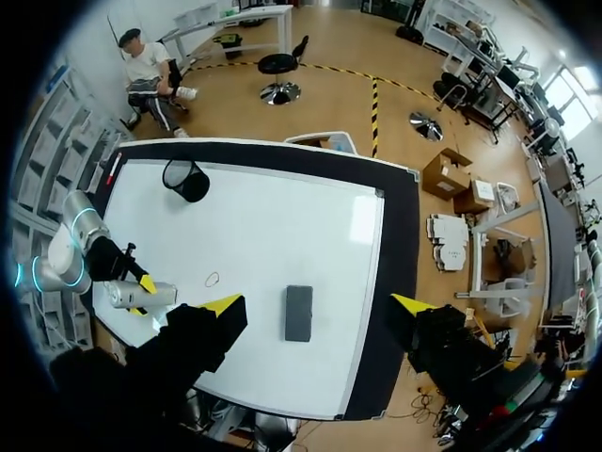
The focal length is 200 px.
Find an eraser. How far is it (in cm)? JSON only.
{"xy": [300, 314], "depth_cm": 34.4}
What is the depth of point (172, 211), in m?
0.42
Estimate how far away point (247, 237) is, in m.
0.41
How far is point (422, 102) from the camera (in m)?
1.64
